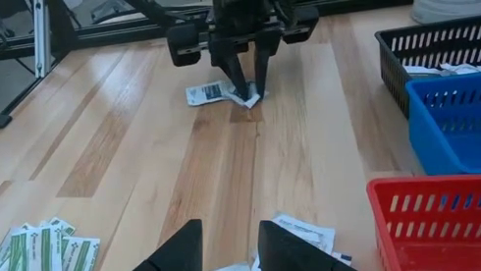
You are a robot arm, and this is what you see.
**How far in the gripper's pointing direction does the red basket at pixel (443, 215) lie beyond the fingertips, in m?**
About 0.087 metres along the axis.

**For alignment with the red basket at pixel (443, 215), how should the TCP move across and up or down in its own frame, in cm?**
You'd move 14.6 centimetres to the right and 4.0 centimetres down.

